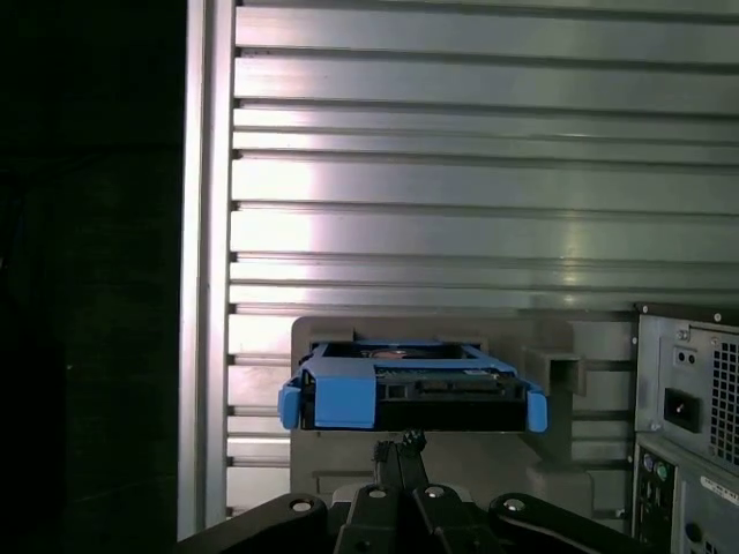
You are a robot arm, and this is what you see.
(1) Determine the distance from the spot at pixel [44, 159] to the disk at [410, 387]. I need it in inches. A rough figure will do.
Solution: Estimated: 52 inches.
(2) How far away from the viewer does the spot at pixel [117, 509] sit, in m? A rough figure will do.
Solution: Its depth is about 1.17 metres.
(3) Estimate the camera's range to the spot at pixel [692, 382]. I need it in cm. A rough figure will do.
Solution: Around 31 centimetres.
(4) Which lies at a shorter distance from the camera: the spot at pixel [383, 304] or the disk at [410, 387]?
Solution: The nearer one is the disk at [410, 387].
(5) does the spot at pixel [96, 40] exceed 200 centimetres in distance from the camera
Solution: nope
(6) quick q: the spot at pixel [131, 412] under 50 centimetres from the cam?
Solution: nope
